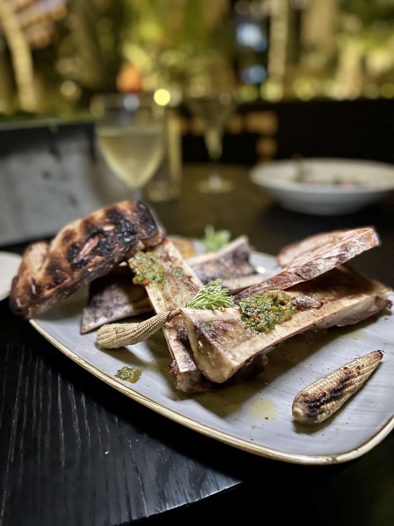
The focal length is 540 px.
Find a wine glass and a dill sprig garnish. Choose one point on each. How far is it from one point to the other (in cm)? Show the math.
Wine glass: pixel (131, 136), depth ≈ 65.5 cm
Dill sprig garnish: pixel (211, 297), depth ≈ 36.8 cm
Offset across the image ≈ 19.8 cm
Depth offset = 65.5 - 36.8 = 28.7 cm
Straight-line distance = √(offset across the image² + depth offset²) = √(19.8² + 28.7²) = 34.9 cm
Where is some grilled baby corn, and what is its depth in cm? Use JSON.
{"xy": [333, 389], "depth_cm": 32.8}
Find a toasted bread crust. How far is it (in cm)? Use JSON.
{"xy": [80, 255], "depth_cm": 42.7}
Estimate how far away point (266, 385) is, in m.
0.355
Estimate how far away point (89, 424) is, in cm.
33.9
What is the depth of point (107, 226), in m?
0.442
